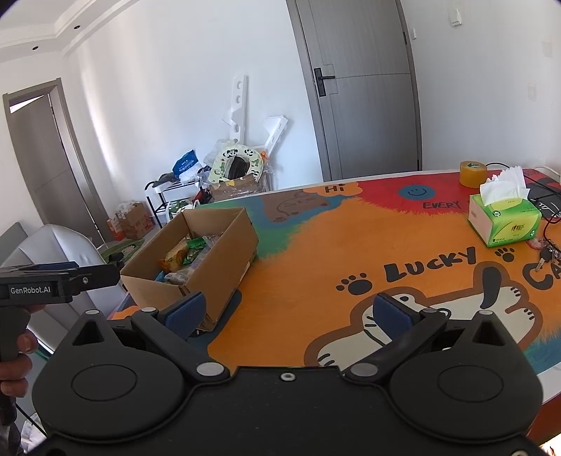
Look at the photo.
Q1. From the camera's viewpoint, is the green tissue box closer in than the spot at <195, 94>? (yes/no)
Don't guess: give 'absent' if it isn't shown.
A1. Yes.

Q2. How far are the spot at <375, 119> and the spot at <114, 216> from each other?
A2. 2.71 m.

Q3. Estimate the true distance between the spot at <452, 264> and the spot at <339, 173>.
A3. 1.84 m.

